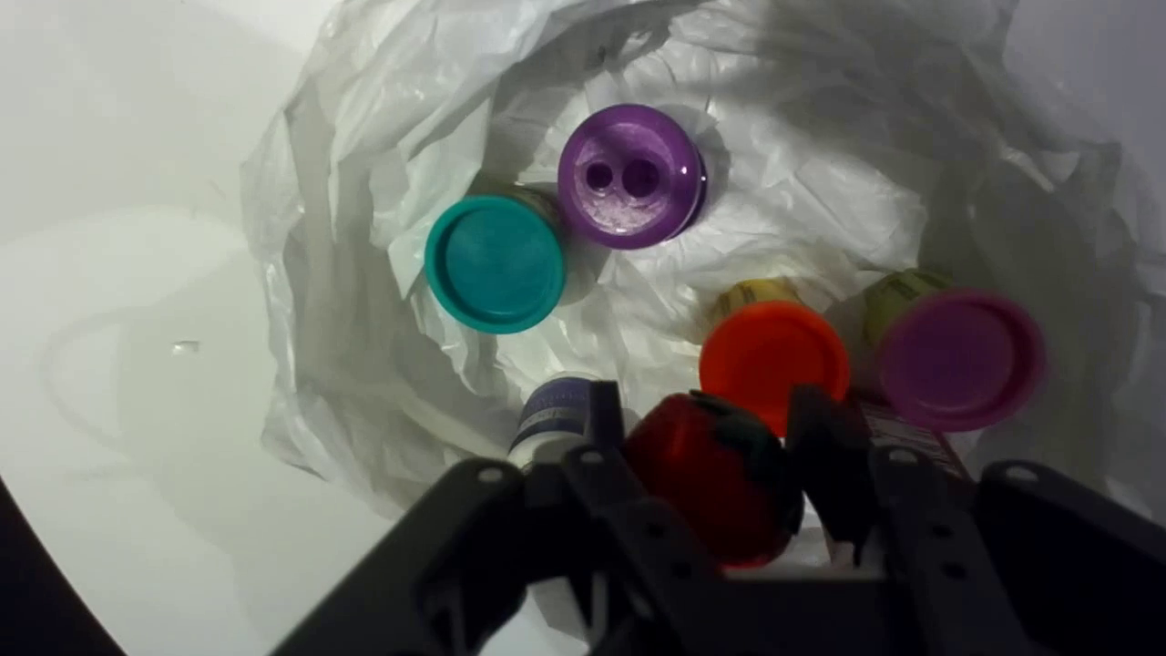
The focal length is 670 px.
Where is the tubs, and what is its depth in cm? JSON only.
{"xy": [497, 265], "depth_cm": 23.8}
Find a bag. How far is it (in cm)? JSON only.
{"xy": [802, 172], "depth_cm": 24.9}
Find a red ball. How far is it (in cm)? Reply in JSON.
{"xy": [691, 483], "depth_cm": 14.4}
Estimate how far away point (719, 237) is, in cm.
26.6
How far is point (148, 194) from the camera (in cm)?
30.6
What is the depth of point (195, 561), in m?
0.40
